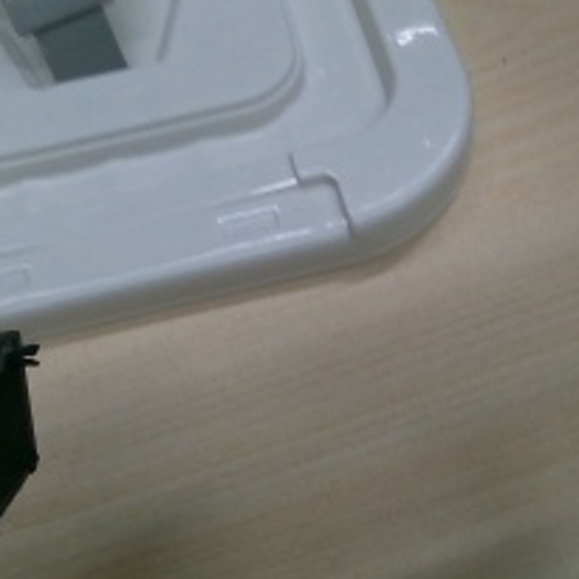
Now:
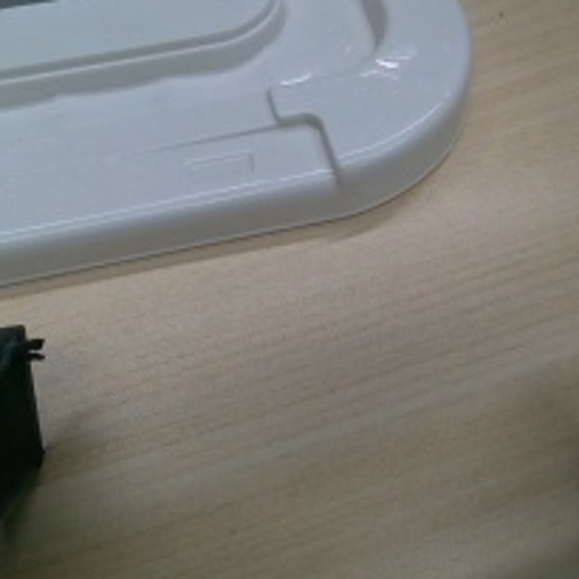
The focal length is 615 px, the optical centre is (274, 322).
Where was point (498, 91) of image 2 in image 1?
[499, 137]
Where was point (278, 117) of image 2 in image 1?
[298, 177]
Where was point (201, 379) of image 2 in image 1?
[238, 409]
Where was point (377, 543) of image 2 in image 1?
[386, 548]
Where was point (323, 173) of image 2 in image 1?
[339, 226]
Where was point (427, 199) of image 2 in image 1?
[433, 242]
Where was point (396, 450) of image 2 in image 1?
[404, 468]
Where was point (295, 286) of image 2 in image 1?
[316, 326]
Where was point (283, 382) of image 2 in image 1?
[307, 411]
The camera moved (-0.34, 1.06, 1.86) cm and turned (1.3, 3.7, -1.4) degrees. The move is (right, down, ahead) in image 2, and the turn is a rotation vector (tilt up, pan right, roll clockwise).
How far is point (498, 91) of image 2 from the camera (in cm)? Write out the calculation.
Match in image 1: (499, 137)
Lens distortion: small
Corrected for the turn = (499, 137) rotated by (-1.3, -3.7, 1.4) degrees = (458, 161)
Parallax in y = 161 - 91 = 70 px
Pixels from centre = 161 - 322 = -161 px
Depth = (focal length * move down - pixels from centre * move ahead) / parallax = (615 * 1.06 - (-161) * 1.86) / 70 = (651.9 - (-299.46)) / 70 = 951.36 / 70 = 13.6 cm
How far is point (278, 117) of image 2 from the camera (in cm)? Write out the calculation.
Match in image 1: (298, 177)
Lens distortion: small
Corrected for the turn = (298, 177) rotated by (-1.3, -3.7, 1.4) degrees = (262, 192)
Parallax in y = 192 - 117 = 75 px
Pixels from centre = 192 - 322 = -130 px
Depth = (focal length * move down - pixels from centre * move ahead) / parallax = (615 * 1.06 - (-130) * 1.86) / 75 = (651.9 - (-241.8)) / 75 = 893.7 / 75 = 11.9 cm
